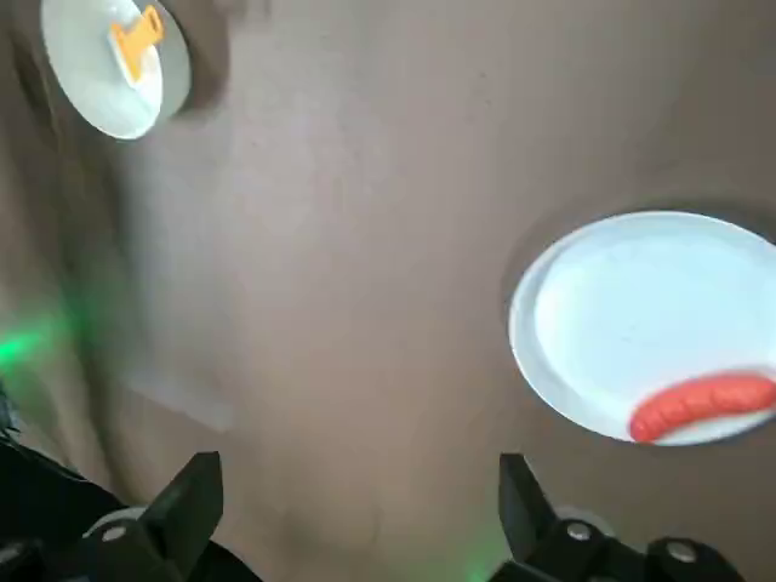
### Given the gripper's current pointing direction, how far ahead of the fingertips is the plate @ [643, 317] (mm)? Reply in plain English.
Roughly 174 millimetres.

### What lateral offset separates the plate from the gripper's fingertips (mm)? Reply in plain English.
About 185 millimetres right.

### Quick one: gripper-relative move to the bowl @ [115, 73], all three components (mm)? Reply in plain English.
That's 232 millimetres left, 216 millimetres up and 278 millimetres forward.

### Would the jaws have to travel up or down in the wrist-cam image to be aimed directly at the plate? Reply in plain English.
It has to go up to point at the plate.

